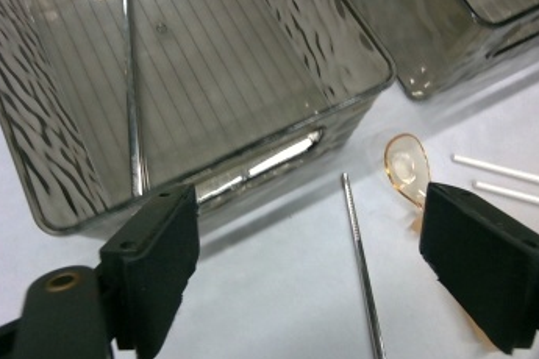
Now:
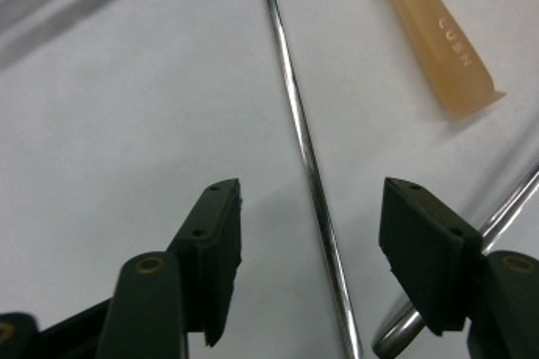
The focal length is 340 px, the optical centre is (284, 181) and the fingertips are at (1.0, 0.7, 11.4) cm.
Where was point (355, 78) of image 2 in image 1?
[413, 305]
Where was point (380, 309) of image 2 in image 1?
out of view
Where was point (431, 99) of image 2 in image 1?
[467, 326]
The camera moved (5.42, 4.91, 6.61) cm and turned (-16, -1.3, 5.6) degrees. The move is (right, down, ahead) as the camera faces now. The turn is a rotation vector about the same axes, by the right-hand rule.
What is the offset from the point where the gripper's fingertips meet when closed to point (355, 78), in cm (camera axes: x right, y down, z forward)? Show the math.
Match in image 1: (413, 305)
Lens distortion: small
With the camera's turn undone = (413, 305) rotated by (16, 1.3, -5.6) degrees = (421, 193)
Disparity in y = 193 - 78 = 115 px
Pixels from centre = 193 - 181 = 12 px
Depth = (focal length * move down - pixels from centre * move ahead) / disparity = (340 * 4.91 - 12 * 6.61) / 115 = (1669.4 - 79.32) / 115 = 1590.08 / 115 = 13.8 cm
Right of the camera = (x - centre x) * depth / focal length = (355 - 284) * 13.8 / 340 = 2.9 cm
Down from the camera = (y - centre y) * depth / focal length = (78 - 181) * 13.8 / 340 = -4.2 cm
From the fingertips = (right, down, depth) - fingertips = (2.9, -4.2, 13.8) - (1.0, 0.7, 11.4) = (1.9, -4.9, 2.4) cm
Would closing now pinch that exact spot? no
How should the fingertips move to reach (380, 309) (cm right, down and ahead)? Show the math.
Match in image 1: out of view, so can't triangulate
Estimated depth ~ 13.8 cm
Right of the camera = (x - centre x) * depth / focal length = (380 - 284) * 13.8 / 340 = 3.9 cm
Down from the camera = (y - centre y) * depth / focal length = (309 - 181) * 13.8 / 340 = 5.2 cm
From the fingertips = (right, down, depth) - fingertips = (3.9, 5.2, 13.8) - (1.0, 0.7, 11.4) = (2.9, 4.5, 2.4) cm
Would closing now pinch that exact spot? no
